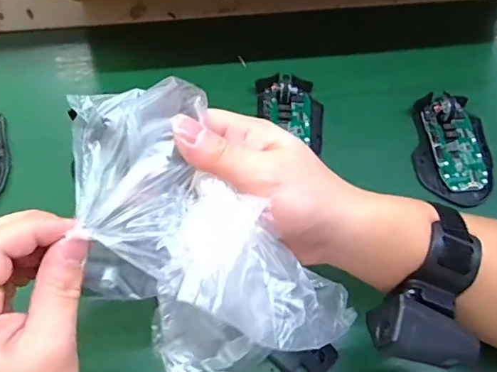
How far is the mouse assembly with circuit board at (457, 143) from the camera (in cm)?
48.2
